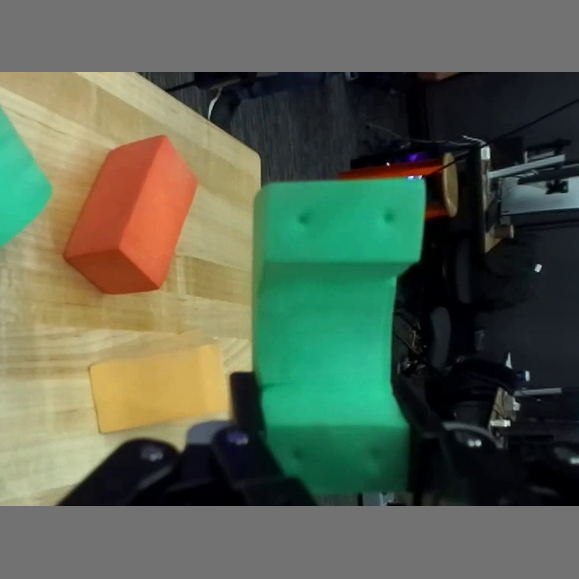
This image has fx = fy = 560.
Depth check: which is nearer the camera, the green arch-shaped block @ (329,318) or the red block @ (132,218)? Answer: the green arch-shaped block
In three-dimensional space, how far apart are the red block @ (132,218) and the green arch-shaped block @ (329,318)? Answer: 5.6 inches
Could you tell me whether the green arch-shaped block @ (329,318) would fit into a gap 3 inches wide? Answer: yes
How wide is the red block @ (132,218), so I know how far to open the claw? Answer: 2.0 inches
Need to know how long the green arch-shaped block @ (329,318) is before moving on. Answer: 3.1 inches
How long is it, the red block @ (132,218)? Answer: 3.3 inches
